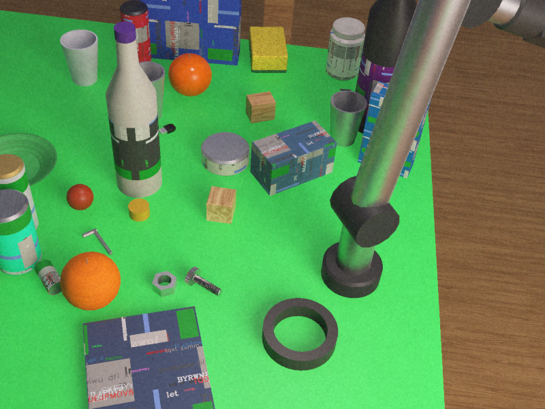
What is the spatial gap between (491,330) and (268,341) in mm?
1220

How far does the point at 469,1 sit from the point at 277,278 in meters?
0.50

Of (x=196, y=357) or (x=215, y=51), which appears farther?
(x=215, y=51)

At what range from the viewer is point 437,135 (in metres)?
2.61

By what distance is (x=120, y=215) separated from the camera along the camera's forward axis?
1163mm

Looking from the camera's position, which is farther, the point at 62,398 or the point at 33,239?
the point at 33,239

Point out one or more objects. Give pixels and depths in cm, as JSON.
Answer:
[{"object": "nut", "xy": [164, 288], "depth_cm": 104.5}, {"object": "cup", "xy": [82, 57], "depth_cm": 134.2}, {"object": "USB stick", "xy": [167, 129], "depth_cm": 130.7}]

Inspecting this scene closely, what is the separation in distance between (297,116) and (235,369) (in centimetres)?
56.7

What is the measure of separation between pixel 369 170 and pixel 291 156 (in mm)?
274

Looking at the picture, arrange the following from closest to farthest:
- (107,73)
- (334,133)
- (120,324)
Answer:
(120,324), (334,133), (107,73)

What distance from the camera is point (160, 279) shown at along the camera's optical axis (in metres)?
1.06

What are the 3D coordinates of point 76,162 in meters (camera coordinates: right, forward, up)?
(-0.340, 1.245, 0.073)

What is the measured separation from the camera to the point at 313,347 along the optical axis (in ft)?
3.31

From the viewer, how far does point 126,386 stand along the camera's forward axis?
93.4cm

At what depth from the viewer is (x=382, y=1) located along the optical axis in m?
1.18

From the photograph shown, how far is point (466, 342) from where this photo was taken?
1.99 metres

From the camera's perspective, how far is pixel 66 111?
134.0cm

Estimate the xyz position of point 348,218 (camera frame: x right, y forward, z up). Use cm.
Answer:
(10.4, 97.8, -1.9)
